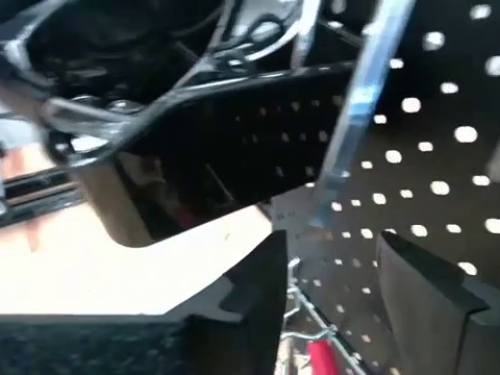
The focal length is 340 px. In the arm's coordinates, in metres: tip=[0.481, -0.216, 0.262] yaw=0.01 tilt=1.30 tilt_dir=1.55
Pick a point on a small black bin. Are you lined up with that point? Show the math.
Small black bin: pixel (195, 156)
Going straight down, the gripper lands: below the image
Offset right in the image: about -0.046 m
Offset up in the image: about 0.013 m
Image right, in the arm's axes = (cos(yaw), sin(yaw)) = (cos(0.01), sin(0.01)) = (1.000, 0.010)
Image up, in the arm's axes = (-sin(yaw), cos(yaw)) = (-0.010, 1.000)
Move = offset right * image right + offset up * image up = -0.046 * (1.000, 0.010) + 0.013 * (-0.010, 1.000) = (-0.046, 0.013) m
New position = tip + move = (0.481, -0.216) + (-0.046, 0.013) = (0.435, -0.203) m
Length of the move = sqrt((-0.046)^2 + 0.013^2) = 0.048 m
Lined up (within 0.02 m)? 0.048 >= 0.02, so no
